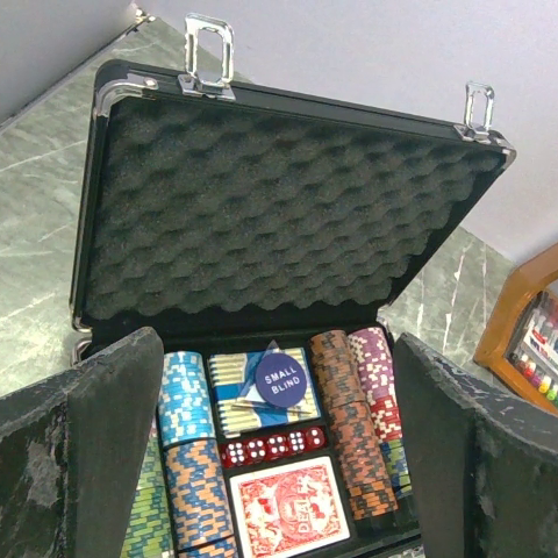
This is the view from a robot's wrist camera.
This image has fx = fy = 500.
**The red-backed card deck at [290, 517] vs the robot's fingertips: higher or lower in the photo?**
Lower

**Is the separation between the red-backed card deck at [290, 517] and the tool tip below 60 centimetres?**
Yes

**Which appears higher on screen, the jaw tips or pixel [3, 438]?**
The jaw tips

